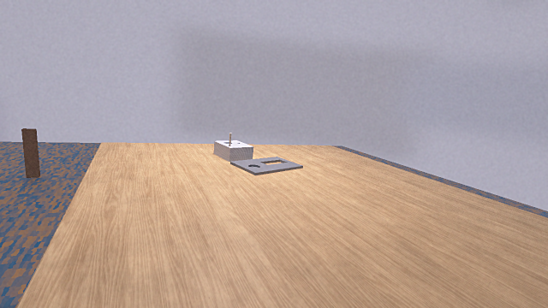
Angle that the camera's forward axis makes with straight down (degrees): 78°
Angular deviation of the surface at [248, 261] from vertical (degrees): 90°
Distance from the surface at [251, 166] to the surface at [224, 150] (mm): 125 millimetres
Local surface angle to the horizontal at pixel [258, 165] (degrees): 2°
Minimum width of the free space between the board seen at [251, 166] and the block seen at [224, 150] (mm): 19 millimetres
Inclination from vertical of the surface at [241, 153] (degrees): 0°
